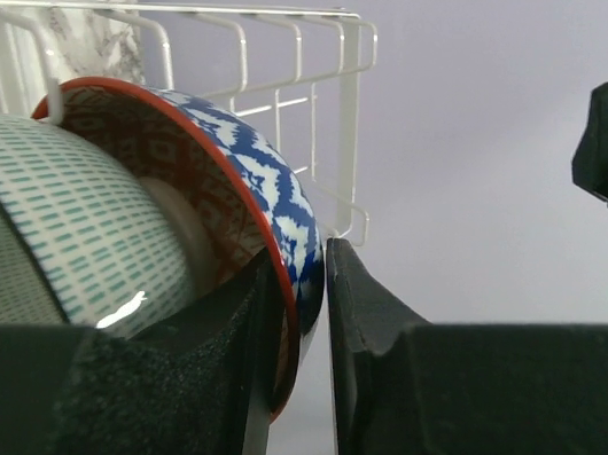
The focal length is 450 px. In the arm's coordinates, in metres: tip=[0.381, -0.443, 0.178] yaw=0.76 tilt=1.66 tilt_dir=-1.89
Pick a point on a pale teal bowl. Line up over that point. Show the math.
Pale teal bowl: at (72, 221)
Spot straight below the gripper: (11, 263)
Error right in the picture ~ 0.039 m
Error up in the picture ~ -0.032 m (as if seen from straight overhead; perspective puts the point's pixel above the landing spot)
Picture right, in the arm's axes = (cos(yaw), sin(yaw)) = (cos(0.76), sin(0.76)) = (0.725, 0.689)
Picture up, in the arm's axes = (-sin(yaw), cos(yaw)) = (-0.689, 0.725)
Move = error right * picture right + error up * picture up = 0.039 * (0.725, 0.689) + (-0.032) * (-0.689, 0.725) = (0.050, 0.004) m
Target = tip + move = (0.381, -0.443) + (0.050, 0.004) = (0.431, -0.439) m
Length of the move = sqrt(0.050**2 + 0.004**2) = 0.050 m
Lined up before the move (within 0.02 m)? 0.050 >= 0.02, so no
